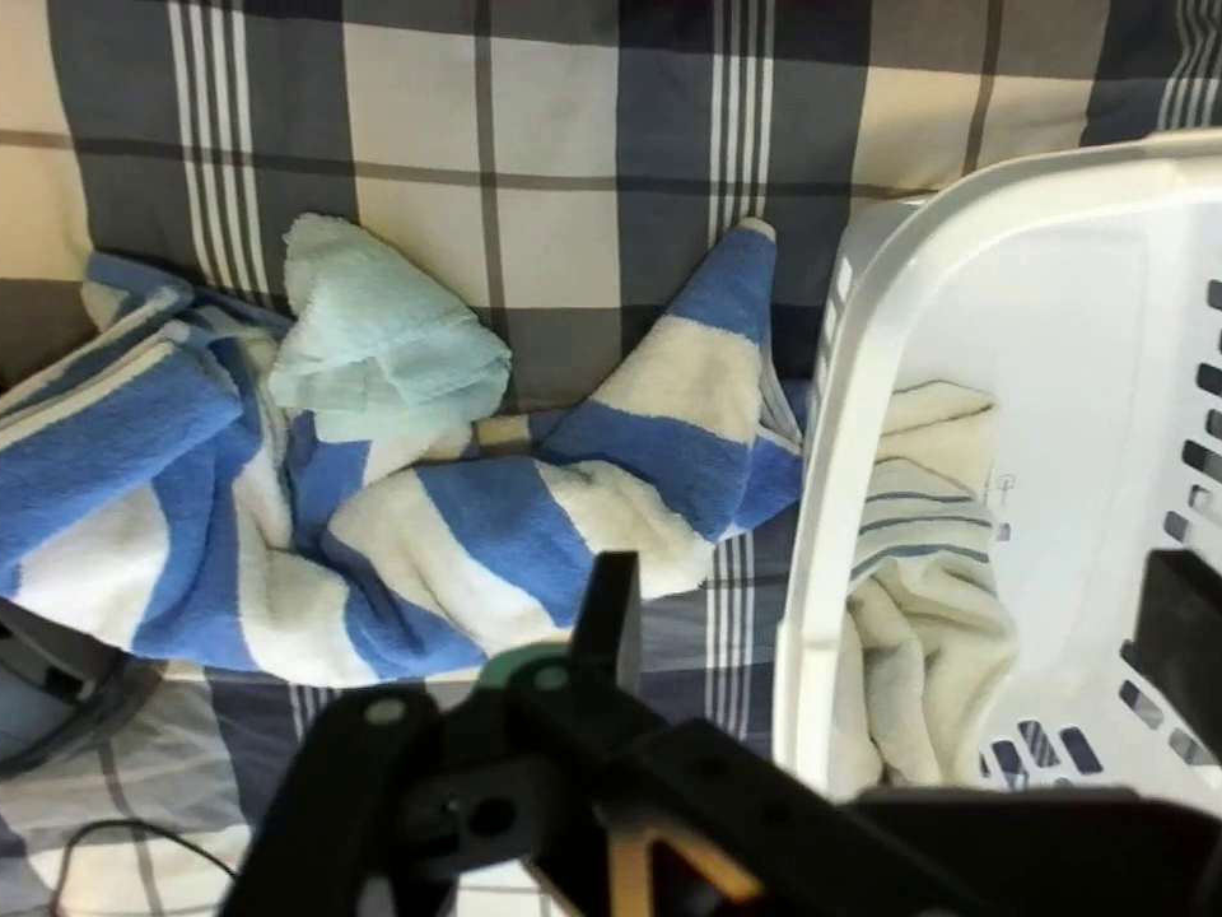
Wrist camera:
Query: Which side border of the image, right or left, has more space between it and the light blue cloth seen at (393, 364)?
Result: right
Query: Measuring sideways from the light blue cloth seen at (393, 364), which edge of the frame, left or right, could a ruler reach only in the longest distance?
Result: right
